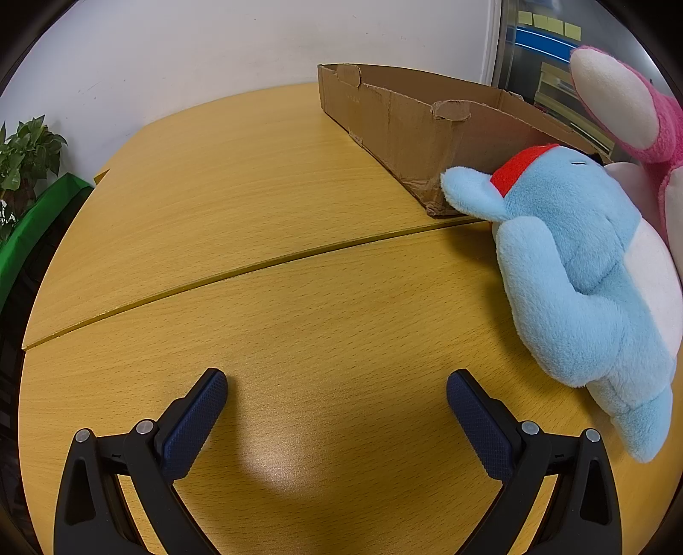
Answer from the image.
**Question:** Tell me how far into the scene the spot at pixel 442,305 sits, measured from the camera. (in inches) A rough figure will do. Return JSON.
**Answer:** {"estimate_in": 5}

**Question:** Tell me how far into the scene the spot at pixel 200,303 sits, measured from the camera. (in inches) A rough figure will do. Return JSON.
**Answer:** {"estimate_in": 5}

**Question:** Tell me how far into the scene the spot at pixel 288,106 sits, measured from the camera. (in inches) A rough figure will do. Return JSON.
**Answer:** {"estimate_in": 15}

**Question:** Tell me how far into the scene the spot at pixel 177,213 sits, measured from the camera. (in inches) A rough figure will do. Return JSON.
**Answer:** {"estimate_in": 7}

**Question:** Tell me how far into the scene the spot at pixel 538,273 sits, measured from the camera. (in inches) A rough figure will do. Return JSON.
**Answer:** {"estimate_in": 3}

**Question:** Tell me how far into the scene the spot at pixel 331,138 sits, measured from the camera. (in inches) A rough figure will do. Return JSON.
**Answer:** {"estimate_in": 11}

